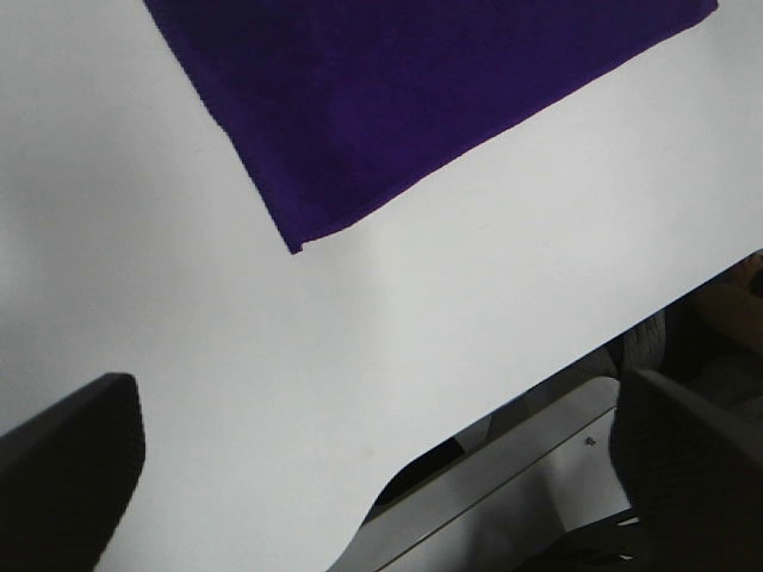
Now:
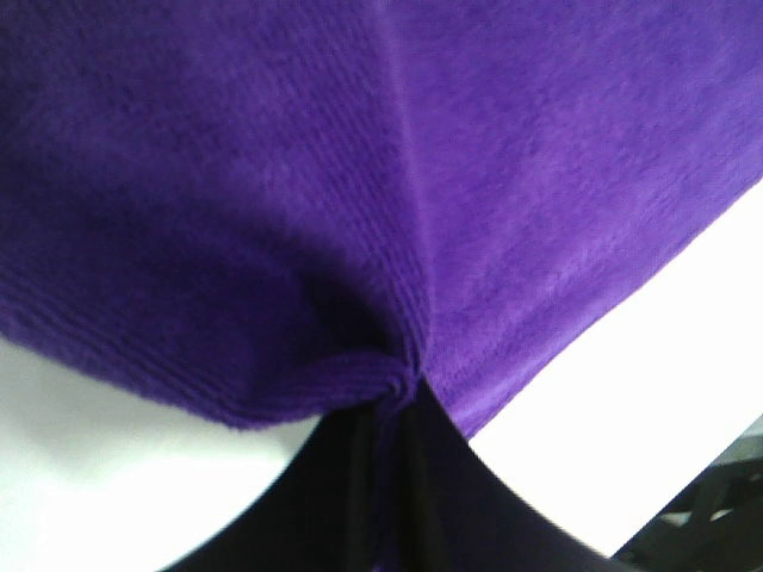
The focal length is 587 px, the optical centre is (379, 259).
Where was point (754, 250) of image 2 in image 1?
[604, 153]
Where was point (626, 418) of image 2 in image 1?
[539, 235]
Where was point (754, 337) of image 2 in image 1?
[624, 217]
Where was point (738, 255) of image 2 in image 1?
[594, 153]
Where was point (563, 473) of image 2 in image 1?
[502, 254]
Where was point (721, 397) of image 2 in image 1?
[611, 255]
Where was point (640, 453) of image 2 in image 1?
[555, 269]
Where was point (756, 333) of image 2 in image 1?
[624, 214]
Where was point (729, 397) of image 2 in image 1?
[617, 258]
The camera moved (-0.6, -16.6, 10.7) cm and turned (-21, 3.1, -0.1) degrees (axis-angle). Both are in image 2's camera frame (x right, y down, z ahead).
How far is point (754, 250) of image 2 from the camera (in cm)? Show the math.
In image 1: (604, 153)
Lens distortion: small
With the camera's turn undone = (604, 153) rotated by (21, -3.1, 0.1) degrees = (599, -91)
Shift in y = -91 - 250 = -341 px
Pixels from centre = -91 - 259 = -350 px
Depth = (focal length * move down - pixels from centre * move ahead) / shift = (587 * (-16.6) - (-350) * 10.7) / (-341) = (-9744.2 - (-3745)) / (-341) = -5999.2 / (-341) = 17.6 cm
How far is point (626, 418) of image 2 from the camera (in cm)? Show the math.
In image 1: (539, 235)
Lens distortion: small
With the camera's turn undone = (539, 235) rotated by (21, -3.1, 0.1) degrees = (518, 8)
Shift in y = 8 - 418 = -410 px
Pixels from centre = 8 - 259 = -251 px
Depth = (focal length * move down - pixels from centre * move ahead) / shift = (587 * (-16.6) - (-251) * 10.7) / (-410) = (-9744.2 - (-2685.7)) / (-410) = -7058.5 / (-410) = 17.2 cm
